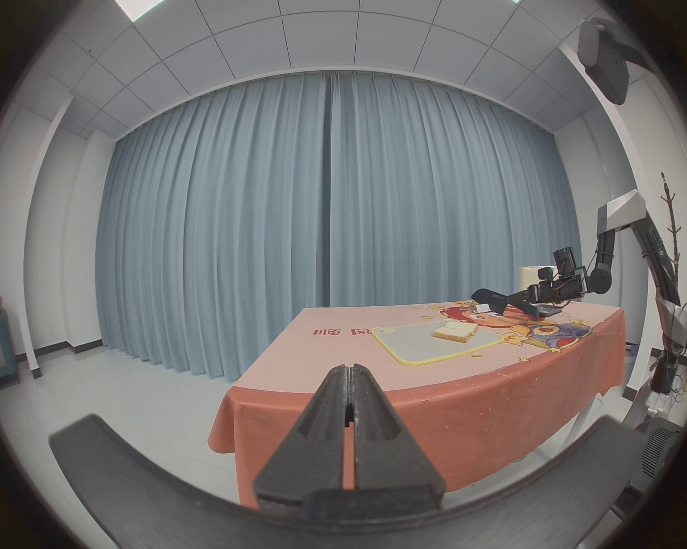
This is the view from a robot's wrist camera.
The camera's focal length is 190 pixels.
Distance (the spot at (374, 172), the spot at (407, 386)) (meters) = 1.40
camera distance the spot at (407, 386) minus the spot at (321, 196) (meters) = -1.01
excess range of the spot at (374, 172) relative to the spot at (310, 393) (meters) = 1.07
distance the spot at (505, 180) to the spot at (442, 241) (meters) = 0.98
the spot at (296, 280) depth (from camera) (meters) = 1.24
